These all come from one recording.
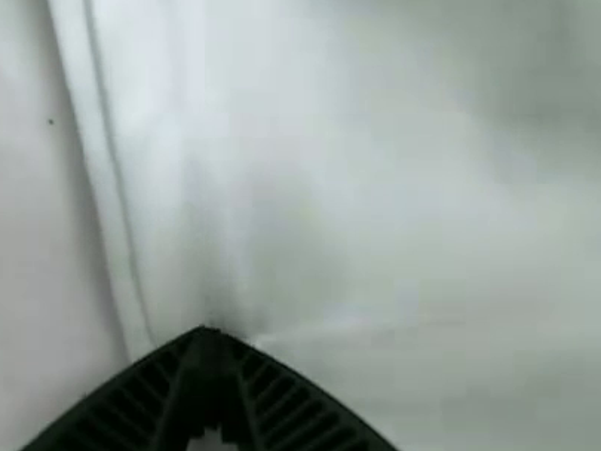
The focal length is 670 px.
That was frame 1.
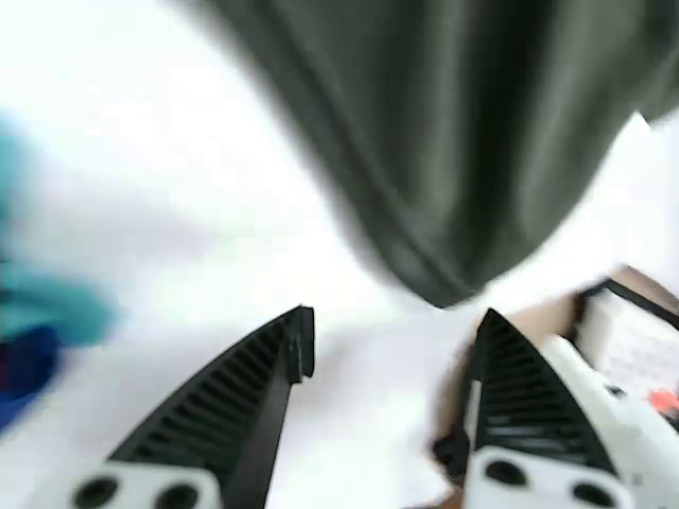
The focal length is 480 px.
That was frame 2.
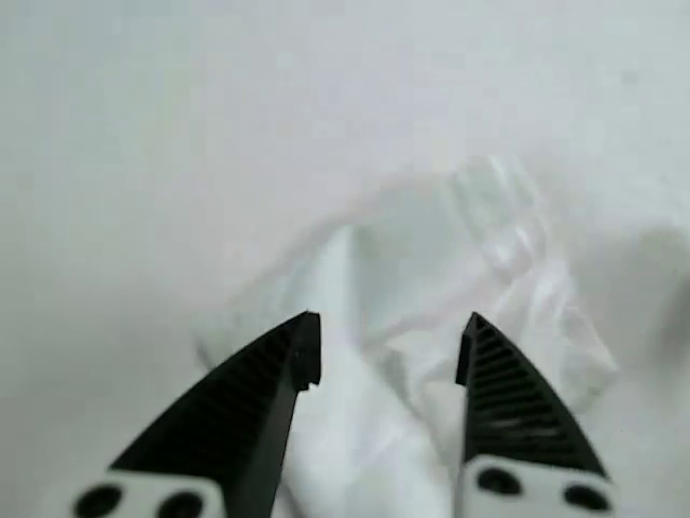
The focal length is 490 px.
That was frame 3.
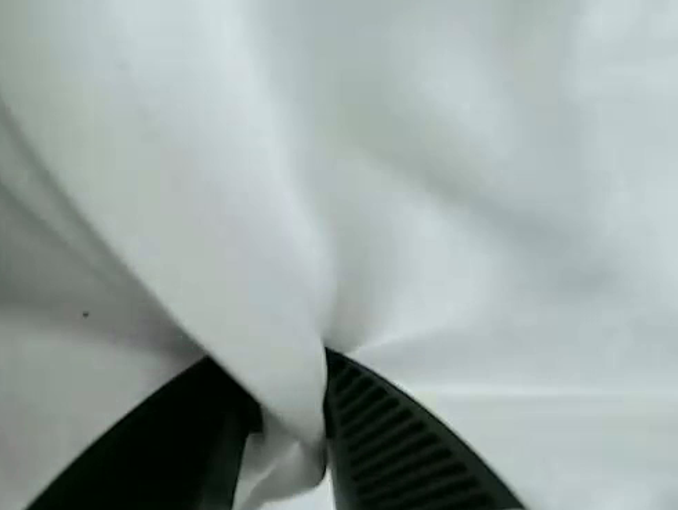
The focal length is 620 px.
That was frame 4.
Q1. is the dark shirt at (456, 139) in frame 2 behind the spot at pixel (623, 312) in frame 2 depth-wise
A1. no

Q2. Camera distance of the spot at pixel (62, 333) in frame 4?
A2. 0.166 m

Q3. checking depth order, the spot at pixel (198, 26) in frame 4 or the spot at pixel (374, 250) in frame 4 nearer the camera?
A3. the spot at pixel (198, 26) in frame 4

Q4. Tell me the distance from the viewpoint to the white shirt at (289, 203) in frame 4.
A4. 0.154 m

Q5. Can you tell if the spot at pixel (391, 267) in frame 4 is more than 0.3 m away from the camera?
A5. no

